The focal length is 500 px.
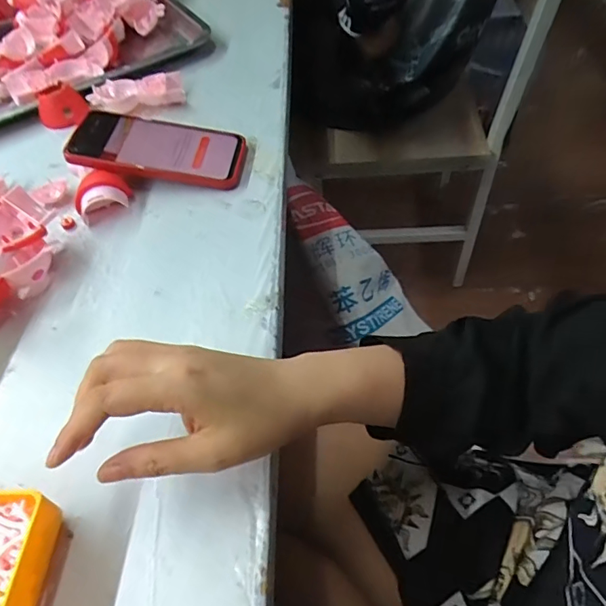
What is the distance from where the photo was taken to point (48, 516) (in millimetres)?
291

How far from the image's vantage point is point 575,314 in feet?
1.121

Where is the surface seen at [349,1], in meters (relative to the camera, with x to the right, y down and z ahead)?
(0.069, -0.449, 0.744)

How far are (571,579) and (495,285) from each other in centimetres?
107.3

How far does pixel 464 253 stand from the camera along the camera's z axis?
1.151m

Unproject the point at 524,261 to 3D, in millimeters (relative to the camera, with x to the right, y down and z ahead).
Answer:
(584, -110, 1319)

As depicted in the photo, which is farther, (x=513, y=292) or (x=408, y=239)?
(x=513, y=292)

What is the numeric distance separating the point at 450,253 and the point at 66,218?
883 millimetres

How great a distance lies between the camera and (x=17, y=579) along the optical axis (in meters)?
0.269

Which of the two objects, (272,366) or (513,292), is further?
(513,292)

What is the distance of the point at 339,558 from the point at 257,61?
579 millimetres

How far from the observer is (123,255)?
0.444m

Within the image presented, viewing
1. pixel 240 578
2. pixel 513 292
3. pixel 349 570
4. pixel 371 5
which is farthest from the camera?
pixel 513 292

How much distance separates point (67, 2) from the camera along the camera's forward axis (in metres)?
0.649

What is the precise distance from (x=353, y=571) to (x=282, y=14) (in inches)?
27.08

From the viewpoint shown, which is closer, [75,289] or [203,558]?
[203,558]

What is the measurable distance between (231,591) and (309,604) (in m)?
0.212

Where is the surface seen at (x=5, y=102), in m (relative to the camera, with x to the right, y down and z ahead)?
(-0.360, -0.243, 0.605)

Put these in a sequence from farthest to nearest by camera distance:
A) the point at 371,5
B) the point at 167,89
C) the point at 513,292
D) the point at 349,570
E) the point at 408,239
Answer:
the point at 513,292 > the point at 408,239 > the point at 371,5 > the point at 167,89 > the point at 349,570

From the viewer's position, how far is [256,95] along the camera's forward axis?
1.908 ft

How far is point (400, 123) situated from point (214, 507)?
0.856m

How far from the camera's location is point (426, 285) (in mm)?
1232

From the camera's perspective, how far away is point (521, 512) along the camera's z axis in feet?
1.439
